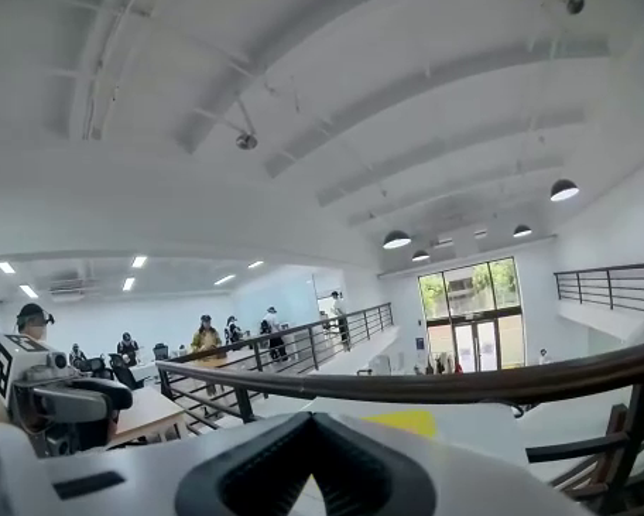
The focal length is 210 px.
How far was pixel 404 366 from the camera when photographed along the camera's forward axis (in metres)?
6.754

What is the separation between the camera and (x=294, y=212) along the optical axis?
4130 mm

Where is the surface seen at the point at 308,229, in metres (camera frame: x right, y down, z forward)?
(-0.268, -0.574, 4.357)

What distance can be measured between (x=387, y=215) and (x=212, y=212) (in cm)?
436.5

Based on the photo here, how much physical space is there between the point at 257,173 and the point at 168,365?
310.5 cm

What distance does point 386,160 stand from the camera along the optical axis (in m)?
3.984

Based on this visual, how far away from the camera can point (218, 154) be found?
110.70 inches

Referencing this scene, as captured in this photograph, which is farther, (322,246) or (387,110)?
(322,246)

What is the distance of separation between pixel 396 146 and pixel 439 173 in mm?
1329

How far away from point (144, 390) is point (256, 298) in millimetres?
4528

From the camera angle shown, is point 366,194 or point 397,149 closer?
point 397,149

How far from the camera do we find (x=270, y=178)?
12.039ft

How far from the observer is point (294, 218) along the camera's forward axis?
410.0 cm

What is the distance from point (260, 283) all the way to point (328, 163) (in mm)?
3763

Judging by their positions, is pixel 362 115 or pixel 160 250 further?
pixel 362 115

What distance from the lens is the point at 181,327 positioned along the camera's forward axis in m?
5.569

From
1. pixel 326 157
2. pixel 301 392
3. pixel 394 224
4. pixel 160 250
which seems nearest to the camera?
pixel 301 392

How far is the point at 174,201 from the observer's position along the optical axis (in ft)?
7.497

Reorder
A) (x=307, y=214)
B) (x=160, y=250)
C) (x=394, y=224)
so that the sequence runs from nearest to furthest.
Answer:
(x=160, y=250) → (x=307, y=214) → (x=394, y=224)

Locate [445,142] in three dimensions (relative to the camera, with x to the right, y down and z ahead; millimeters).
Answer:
(2175, -2149, 3459)

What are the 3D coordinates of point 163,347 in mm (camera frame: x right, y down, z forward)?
(-4708, 2421, 5003)

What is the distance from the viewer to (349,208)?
530.3 centimetres

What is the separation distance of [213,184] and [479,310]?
318.28 inches
